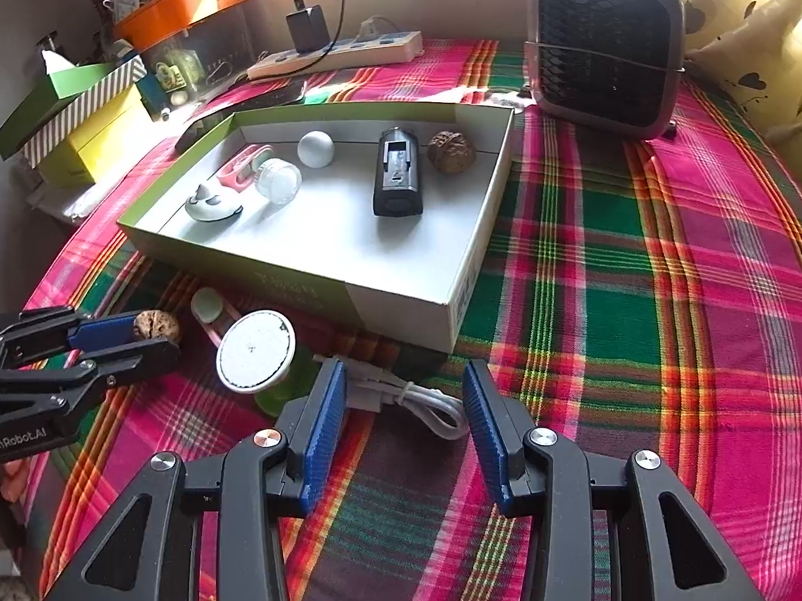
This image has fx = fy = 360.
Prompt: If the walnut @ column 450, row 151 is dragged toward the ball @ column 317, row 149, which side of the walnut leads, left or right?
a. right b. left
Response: b.

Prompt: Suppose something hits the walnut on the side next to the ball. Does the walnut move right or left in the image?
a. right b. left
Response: a.

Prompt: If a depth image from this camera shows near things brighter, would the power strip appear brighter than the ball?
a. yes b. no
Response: b.

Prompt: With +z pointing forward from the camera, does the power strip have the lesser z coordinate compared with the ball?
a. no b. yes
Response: a.

